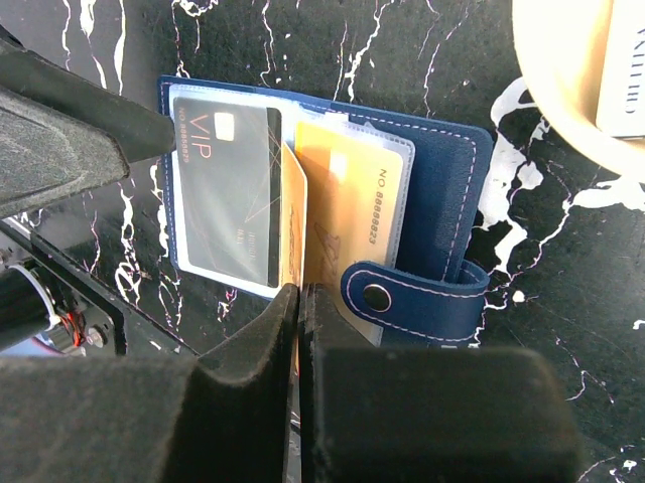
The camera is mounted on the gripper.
Prompt: distance camera the spot at pixel column 162, row 14
Reply in plain English.
Response: It's roughly 178 mm from the lens.

Prompt: Using depth, how far is the spot at pixel column 62, row 186 from the spot at pixel column 157, row 95? Reply in plain English.
Response: It's about 103 mm.

Prompt: Can you tell how far the spot at pixel column 157, row 95 is from the camera? Reply in plain English.
Response: About 195 mm.

